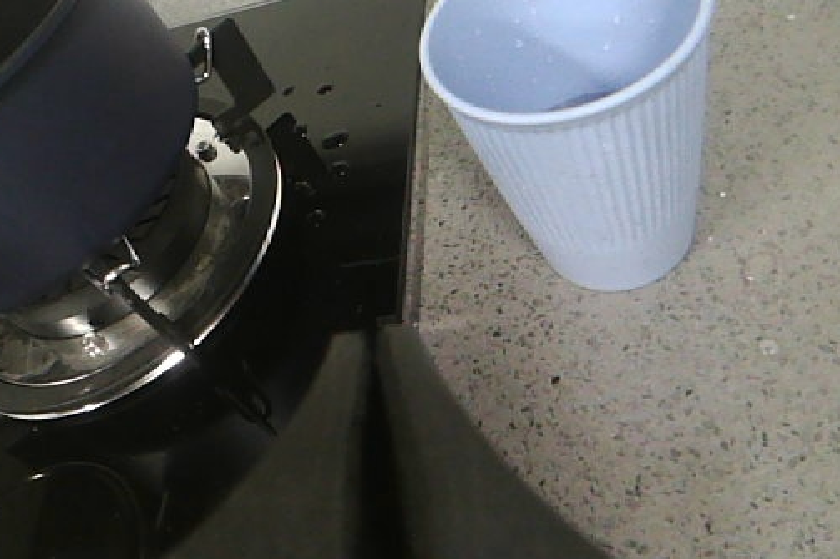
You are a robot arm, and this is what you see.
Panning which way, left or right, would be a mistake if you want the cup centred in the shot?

left

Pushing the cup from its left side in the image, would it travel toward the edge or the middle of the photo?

the edge

